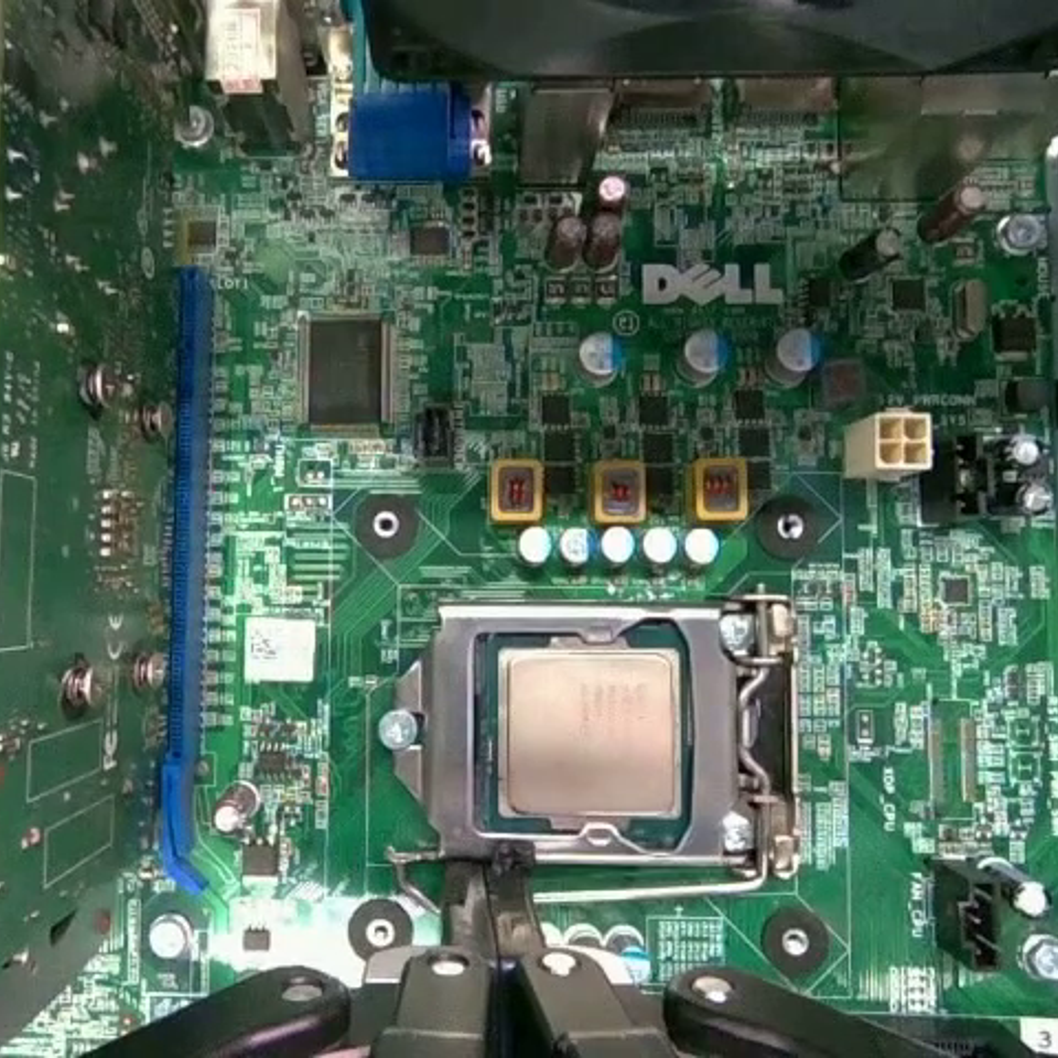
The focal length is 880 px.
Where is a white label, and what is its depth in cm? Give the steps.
Pixel: (278, 640)
Edges: (245, 650), (314, 650)
Size in the image = 314 - 245 = 69 px
Actual size: about 1.3 cm
Distance = focal length * actual size / size in the image = 880 * 1.3 / 69 = 16.6 cm
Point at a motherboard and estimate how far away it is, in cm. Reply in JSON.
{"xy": [591, 527], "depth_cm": 16.0}
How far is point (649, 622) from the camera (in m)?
0.158
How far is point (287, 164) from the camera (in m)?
0.170
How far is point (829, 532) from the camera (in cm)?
16.1
